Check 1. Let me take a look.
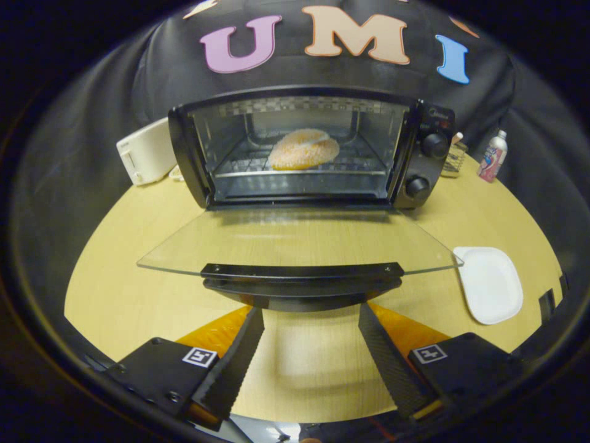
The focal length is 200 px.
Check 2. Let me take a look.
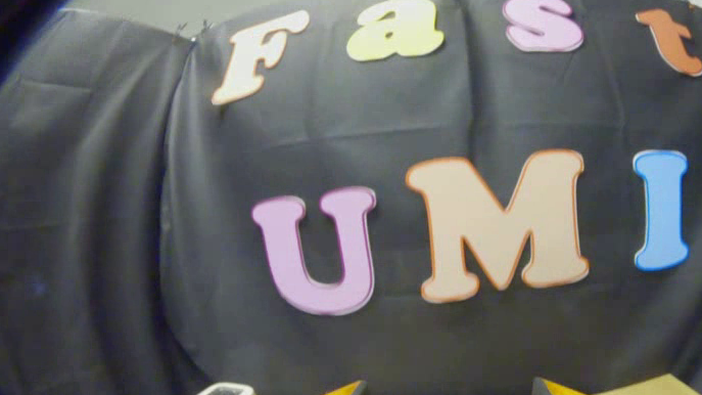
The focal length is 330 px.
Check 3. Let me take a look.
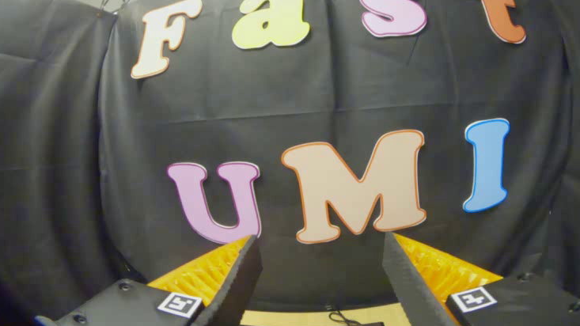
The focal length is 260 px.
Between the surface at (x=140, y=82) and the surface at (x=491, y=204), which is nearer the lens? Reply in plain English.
That would be the surface at (x=491, y=204).
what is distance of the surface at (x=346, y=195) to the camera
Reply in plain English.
Around 628 millimeters.
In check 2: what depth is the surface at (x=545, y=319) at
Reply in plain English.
Approximately 543 millimeters.
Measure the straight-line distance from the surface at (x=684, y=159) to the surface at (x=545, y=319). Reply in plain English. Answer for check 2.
roughly 558 millimeters
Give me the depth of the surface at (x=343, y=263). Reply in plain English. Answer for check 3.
Maybe 661 millimeters.
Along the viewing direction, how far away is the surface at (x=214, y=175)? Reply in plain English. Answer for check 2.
Close to 819 millimeters.
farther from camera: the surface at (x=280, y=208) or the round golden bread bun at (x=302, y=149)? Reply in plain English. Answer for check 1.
Looks like the surface at (x=280, y=208).
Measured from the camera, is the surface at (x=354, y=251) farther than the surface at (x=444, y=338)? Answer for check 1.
Yes.
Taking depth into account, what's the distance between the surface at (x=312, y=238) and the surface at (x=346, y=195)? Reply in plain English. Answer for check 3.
It comes to 164 millimeters.
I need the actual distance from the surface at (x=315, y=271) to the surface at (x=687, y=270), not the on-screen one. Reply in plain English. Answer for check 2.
About 862 millimeters, straight-line.
